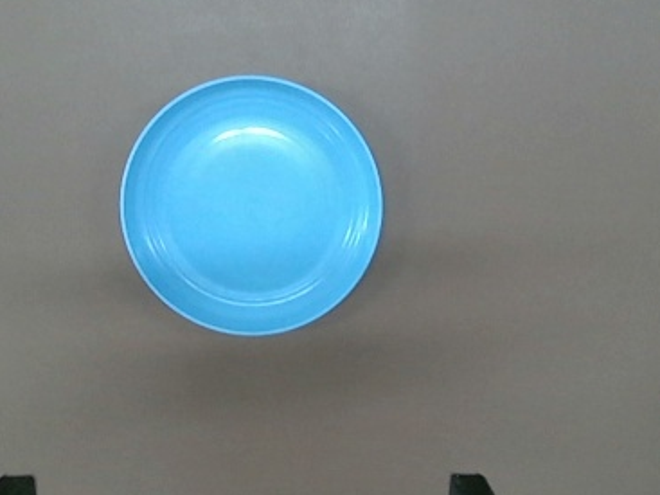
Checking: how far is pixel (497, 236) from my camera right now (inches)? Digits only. 22.2
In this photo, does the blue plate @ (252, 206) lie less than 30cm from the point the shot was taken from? No.
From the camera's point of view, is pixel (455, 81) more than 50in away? No.
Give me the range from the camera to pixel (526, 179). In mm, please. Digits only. 556
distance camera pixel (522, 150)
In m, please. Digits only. 0.551
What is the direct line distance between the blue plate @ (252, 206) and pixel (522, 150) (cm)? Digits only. 21.5
